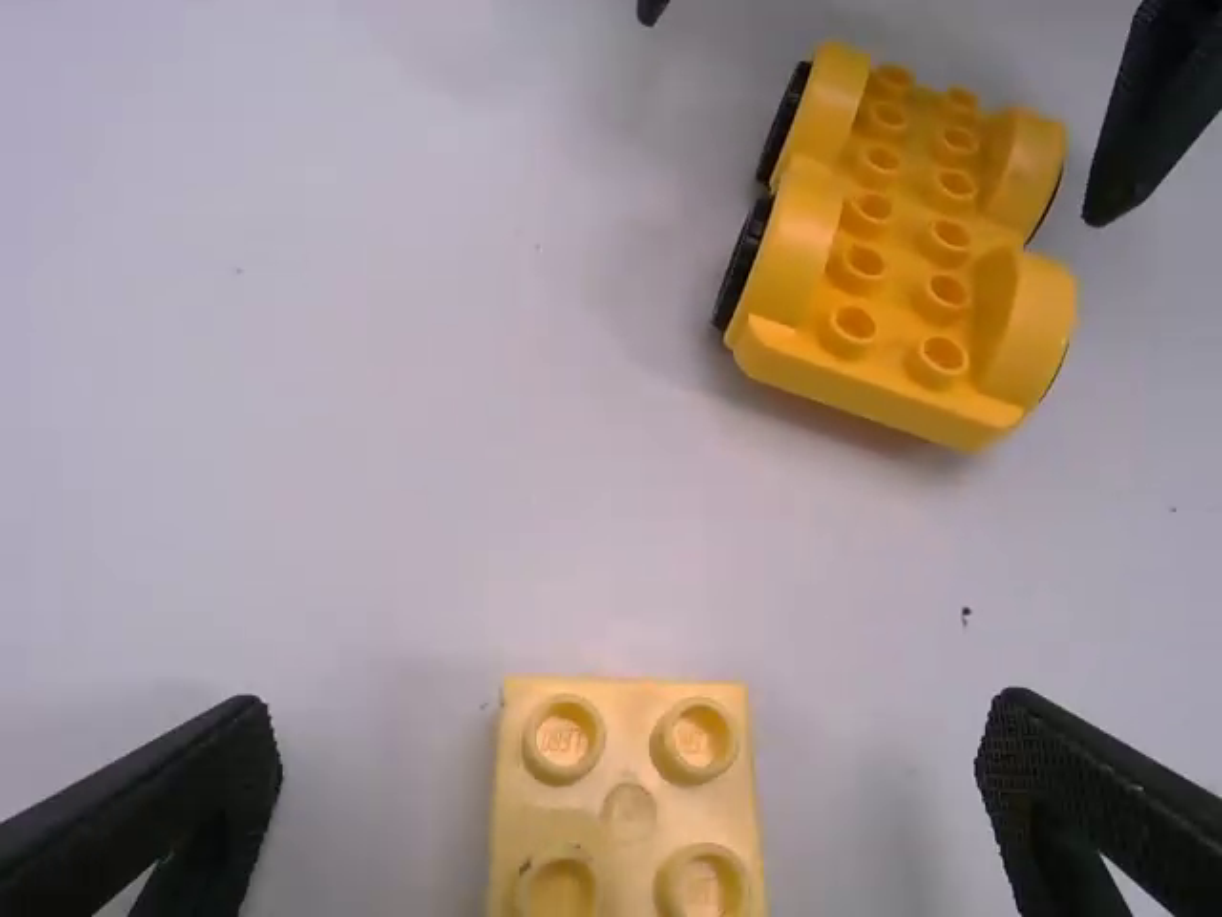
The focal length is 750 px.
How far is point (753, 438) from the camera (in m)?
0.14
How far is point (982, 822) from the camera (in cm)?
11.4
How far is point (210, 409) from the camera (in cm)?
12.5
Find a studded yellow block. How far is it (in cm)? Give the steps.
Pixel: (625, 778)
Opposite edges: (495, 797), (753, 797)
Apparent span = 753 - 495 = 258 px
Physical span ≈ 3.1 cm
Depth = focal length × physical span / apparent span = 750 × 3.1 / 258 = 9.0 cm
